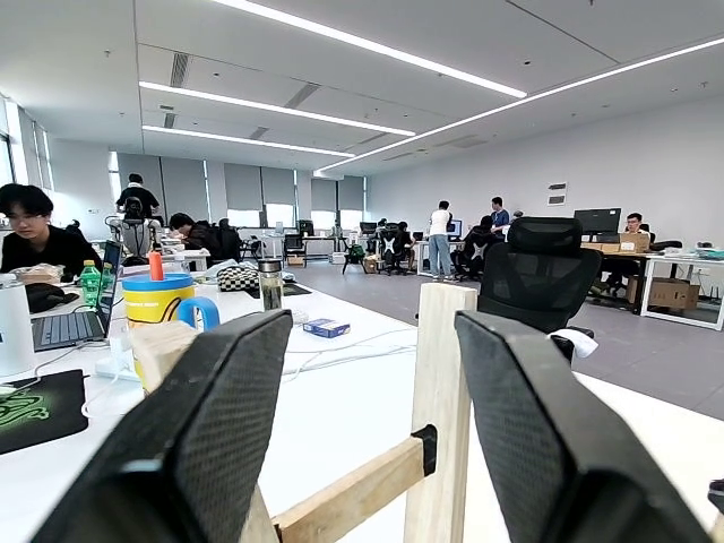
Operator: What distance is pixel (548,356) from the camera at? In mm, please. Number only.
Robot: 68
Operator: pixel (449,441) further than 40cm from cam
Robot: Nope.
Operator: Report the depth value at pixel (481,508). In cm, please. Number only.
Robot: 33.9
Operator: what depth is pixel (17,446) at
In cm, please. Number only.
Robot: 42.3
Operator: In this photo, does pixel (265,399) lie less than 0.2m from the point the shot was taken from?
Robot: Yep.
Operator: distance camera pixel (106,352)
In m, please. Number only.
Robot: 0.753
